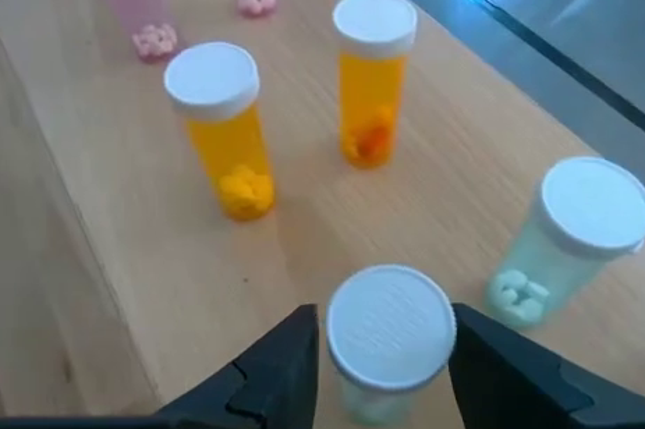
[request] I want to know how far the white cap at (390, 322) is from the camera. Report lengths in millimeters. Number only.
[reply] 90
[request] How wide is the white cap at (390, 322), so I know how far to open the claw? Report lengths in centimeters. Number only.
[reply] 2.6
